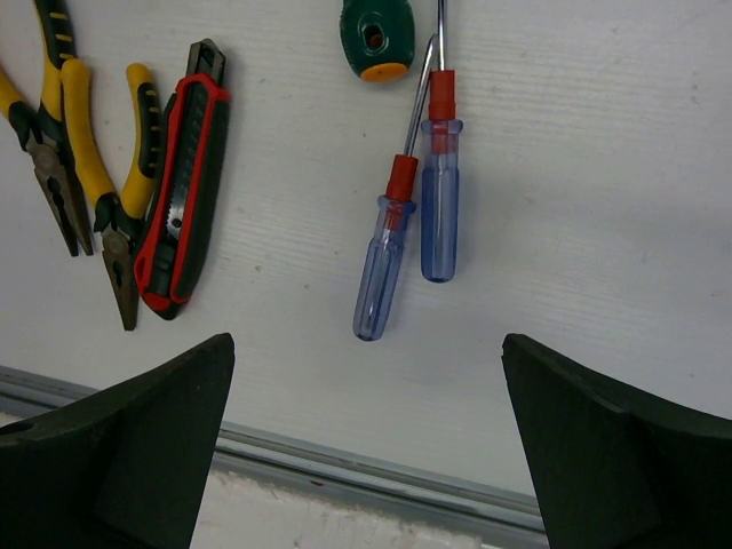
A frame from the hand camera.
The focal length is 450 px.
Input: Laying a cloth over one half of the frame, left or right, which half leaves the pliers located at (97,172) covered?
Output: left
Input: Suppose the pliers located at (97,172) and the green screwdriver located at (378,32) swapped positions. From the camera's view, which side of the green screwdriver located at (378,32) would the pliers located at (97,172) sit on, right or left?
Output: right
Input: From the camera's view, the space between the green screwdriver located at (378,32) and the cutter located at (181,183) lies on which side of the cutter located at (181,183), right or left?
Output: right
Input: Sweeping sideways from the photo's centre, which direction gets you to the cutter located at (181,183) before you hit the edge, right or left?
Output: left
